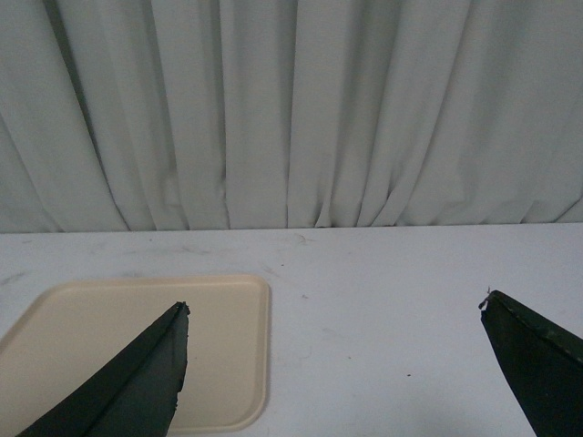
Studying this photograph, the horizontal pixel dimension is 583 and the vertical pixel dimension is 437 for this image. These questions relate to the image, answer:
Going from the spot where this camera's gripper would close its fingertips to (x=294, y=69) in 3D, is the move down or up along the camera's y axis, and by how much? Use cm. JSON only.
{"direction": "up", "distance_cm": 22.1}

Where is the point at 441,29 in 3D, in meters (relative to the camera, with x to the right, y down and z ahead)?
(0.182, -0.236, 0.438)

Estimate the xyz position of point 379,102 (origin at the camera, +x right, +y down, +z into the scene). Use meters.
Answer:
(0.124, -0.171, 0.513)

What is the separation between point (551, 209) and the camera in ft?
2.06

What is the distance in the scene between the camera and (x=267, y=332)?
1.418 ft

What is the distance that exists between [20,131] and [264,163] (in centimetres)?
34.7

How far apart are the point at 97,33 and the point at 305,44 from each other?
0.26 m

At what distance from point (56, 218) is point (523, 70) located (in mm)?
749

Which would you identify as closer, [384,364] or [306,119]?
[384,364]

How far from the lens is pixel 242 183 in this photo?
575 millimetres

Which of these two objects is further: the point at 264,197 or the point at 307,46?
the point at 264,197

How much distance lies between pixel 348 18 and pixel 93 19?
0.31 meters

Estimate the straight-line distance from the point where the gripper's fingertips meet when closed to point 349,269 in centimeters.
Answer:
45.4

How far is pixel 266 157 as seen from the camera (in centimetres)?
54.9

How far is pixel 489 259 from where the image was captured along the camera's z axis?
564 mm

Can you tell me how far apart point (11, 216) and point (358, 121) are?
1.963ft

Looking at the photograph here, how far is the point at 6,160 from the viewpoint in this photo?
1.788 feet

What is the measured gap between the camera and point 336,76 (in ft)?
1.53

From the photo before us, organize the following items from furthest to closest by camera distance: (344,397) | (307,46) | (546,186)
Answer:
(546,186) → (307,46) → (344,397)

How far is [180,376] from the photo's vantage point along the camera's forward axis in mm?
96

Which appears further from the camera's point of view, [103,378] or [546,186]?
[546,186]

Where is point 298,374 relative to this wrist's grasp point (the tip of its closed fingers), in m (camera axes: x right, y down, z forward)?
(-0.001, 0.139, 0.285)

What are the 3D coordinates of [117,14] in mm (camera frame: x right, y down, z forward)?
(-206, -247, 424)

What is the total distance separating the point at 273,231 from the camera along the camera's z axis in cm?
63.6

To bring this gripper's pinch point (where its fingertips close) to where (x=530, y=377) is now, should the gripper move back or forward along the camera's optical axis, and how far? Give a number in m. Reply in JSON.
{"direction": "back", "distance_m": 0.021}

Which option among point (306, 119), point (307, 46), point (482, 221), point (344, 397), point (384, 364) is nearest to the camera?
point (344, 397)

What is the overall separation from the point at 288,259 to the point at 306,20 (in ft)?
1.08
